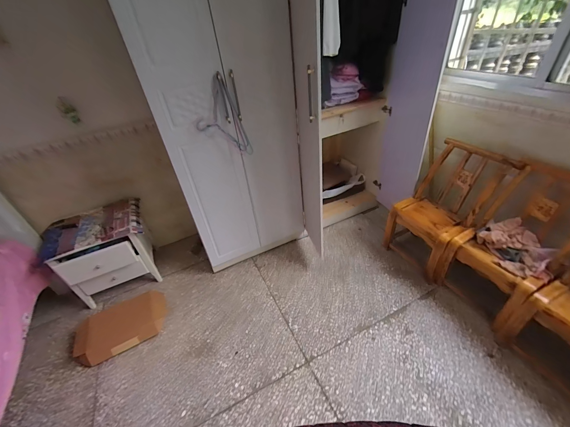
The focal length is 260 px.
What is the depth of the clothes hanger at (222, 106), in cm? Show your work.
Opposite edges: (216, 72), (250, 154)
Actual span: about 44.5 cm
Span in the image = sqrt((250 - 216)^2 + (154 - 72)^2) = 89 px
Distance = focal length * actual span / span in the image = 260 * 44.5 / 89 = 130.0 cm
